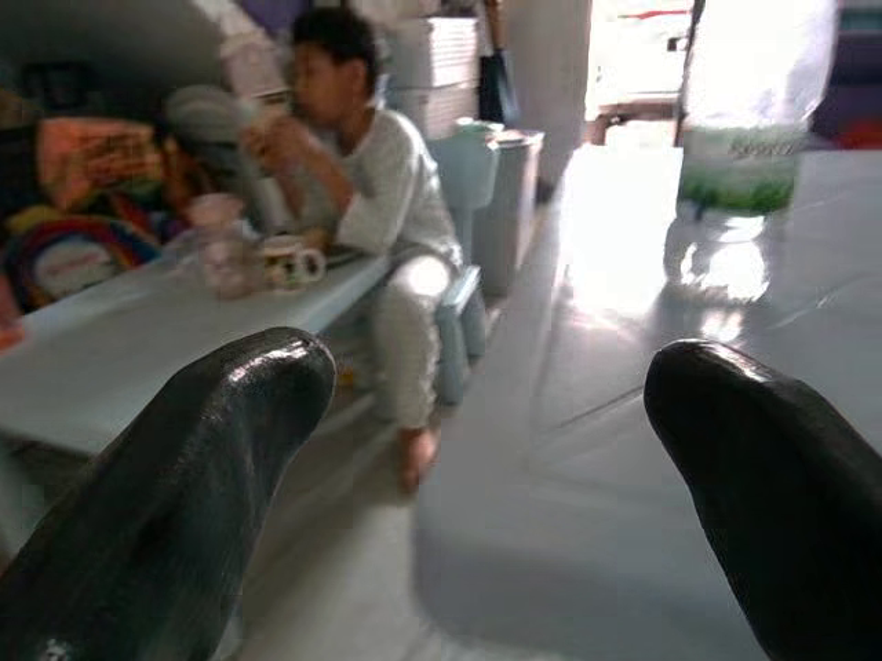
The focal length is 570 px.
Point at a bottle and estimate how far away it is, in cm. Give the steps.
Pixel: (761, 61)
Edge pixels: (684, 99), (810, 116)
Apparent span = √((810 − 684)² + (116 − 99)²) = 127 px
True span ≈ 6.4 cm
Distance = focal length × true span / apparent span = 570 × 6.4 / 127 = 28.7 cm
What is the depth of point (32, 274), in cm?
123.6
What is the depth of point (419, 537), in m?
0.179
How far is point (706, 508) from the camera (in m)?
0.087
